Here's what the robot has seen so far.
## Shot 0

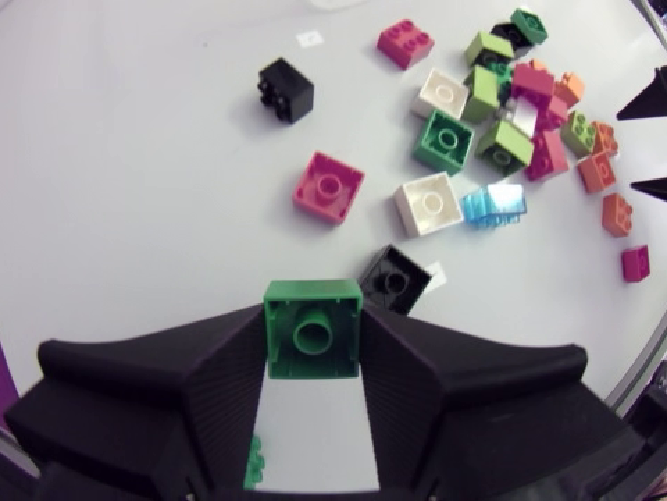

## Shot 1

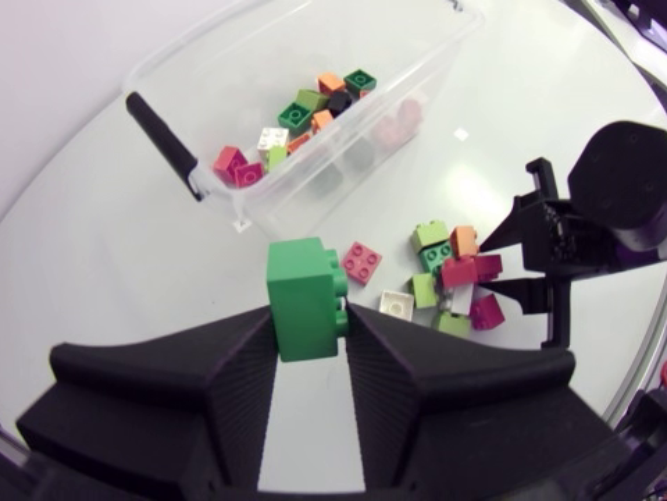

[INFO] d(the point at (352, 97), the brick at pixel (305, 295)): 35.3 cm
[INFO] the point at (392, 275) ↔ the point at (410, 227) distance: 5.6 cm
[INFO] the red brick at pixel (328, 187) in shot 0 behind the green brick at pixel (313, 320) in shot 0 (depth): 8.3 cm
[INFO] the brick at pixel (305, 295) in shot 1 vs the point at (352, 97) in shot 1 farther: the point at (352, 97) in shot 1
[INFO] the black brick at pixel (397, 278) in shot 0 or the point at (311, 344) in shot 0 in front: the point at (311, 344) in shot 0
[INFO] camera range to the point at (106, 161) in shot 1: 37.8 cm
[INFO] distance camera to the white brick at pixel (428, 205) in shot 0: 18.6 cm
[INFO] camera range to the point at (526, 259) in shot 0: 20.5 cm
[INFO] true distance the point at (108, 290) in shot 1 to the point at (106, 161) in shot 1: 20.5 cm
